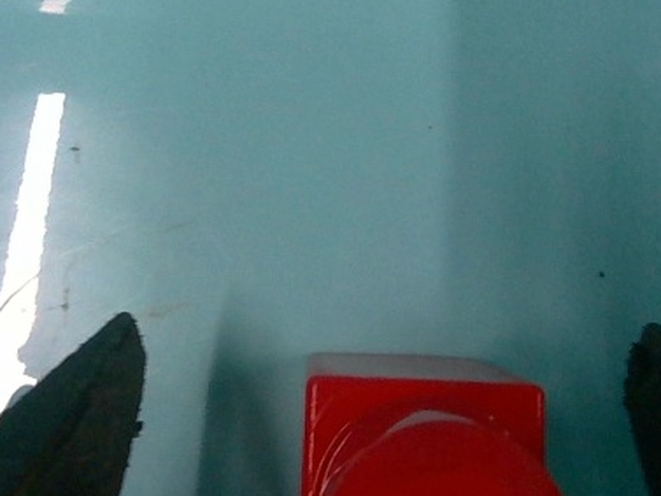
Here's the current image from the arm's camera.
the red block offset left or right: 0.003 meters to the right
